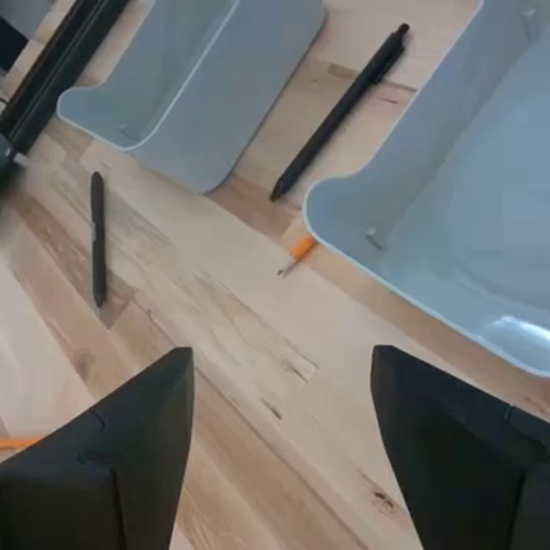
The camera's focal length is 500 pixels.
Q1. In a mirrored copy of this image, which would be further right, the orange pencil at (300, 251) or the black pen at (384, 60)?
A1. the orange pencil

Q2. In a horizontally flipped copy of this photo, which side of the orange pencil at (300, 251) would the black pen at (384, 60) be on: left or right?
A2. left

